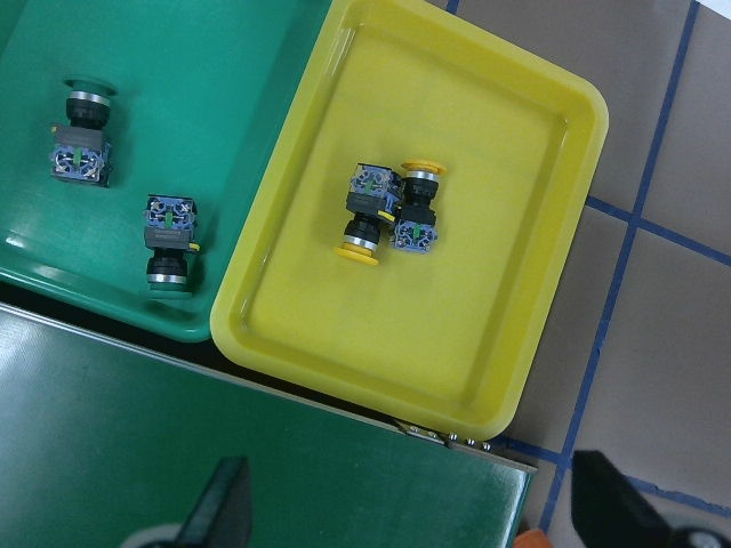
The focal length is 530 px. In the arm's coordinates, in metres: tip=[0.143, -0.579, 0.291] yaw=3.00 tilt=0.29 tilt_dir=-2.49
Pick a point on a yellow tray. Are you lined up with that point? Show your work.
Yellow tray: at (425, 339)
Spot straight below the gripper: (317, 379)
Gap right in the picture ≈ 0.097 m
Gap up in the picture ≈ 0.028 m
Picture right, in the arm's axes = (cos(yaw), sin(yaw)) = (cos(3.00), sin(3.00)) = (-0.990, 0.141)
Picture up, in the arm's axes = (-sin(yaw), cos(yaw)) = (-0.141, -0.990)
Move = gap right × picture right + gap up × picture up = 0.097 × (-0.990, 0.141) + 0.028 × (-0.141, -0.990) = (-0.100, -0.014) m
Goal = tip + move = (0.143, -0.579) + (-0.100, -0.014) = (0.043, -0.593) m
Length of the move = √((-0.100)² + (-0.014)²) = 0.101 m
Lined up (within 0.02 m)? 0.101 ≥ 0.02, so no
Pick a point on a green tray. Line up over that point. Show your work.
Green tray: at (203, 73)
Spot straight below the gripper: (317, 379)
Gap right in the picture ≈ -0.088 m
Gap up in the picture ≈ 0.248 m
Picture right, in the arm's axes = (cos(yaw), sin(yaw)) = (cos(3.00), sin(3.00)) = (-0.990, 0.141)
Picture up, in the arm's axes = (-sin(yaw), cos(yaw)) = (-0.141, -0.990)
Move = gap right × picture right + gap up × picture up = -0.088 × (-0.990, 0.141) + 0.248 × (-0.141, -0.990) = (0.052, -0.258) m
Goal = tip + move = (0.143, -0.579) + (0.052, -0.258) = (0.195, -0.837) m
Length of the move = √(0.052² + (-0.258)²) = 0.263 m
Lined up before moving (within 0.02 m)? 0.263 ≥ 0.02, so no
